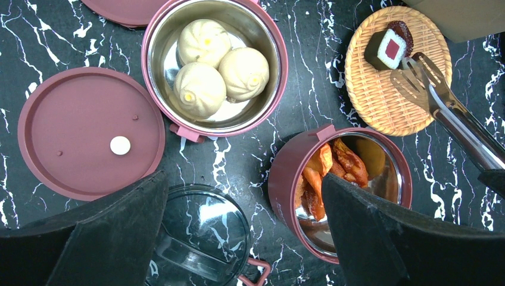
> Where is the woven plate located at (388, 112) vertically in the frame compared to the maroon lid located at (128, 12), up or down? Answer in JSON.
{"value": "down"}
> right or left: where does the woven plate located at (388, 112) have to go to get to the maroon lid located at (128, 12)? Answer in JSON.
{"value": "left"}
